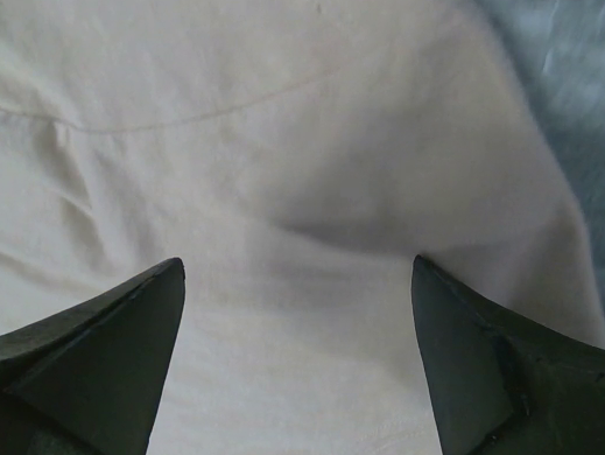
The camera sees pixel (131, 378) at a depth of 0.107 m.
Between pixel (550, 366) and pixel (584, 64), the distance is 0.080 m.
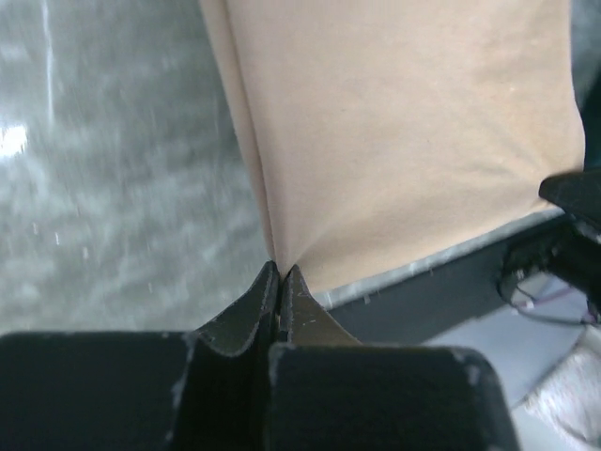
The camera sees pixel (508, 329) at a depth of 0.551 m.
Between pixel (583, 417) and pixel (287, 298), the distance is 0.960 m.
